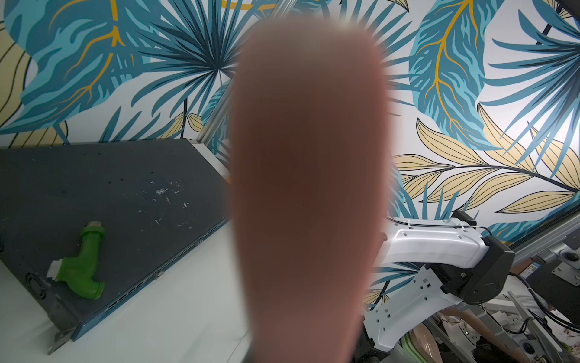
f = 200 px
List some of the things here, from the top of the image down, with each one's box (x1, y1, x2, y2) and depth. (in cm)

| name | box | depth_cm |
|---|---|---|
| black metal box | [0, 139, 227, 348] | 43.2 |
| green plastic pipe fitting | [47, 221, 105, 299] | 26.0 |

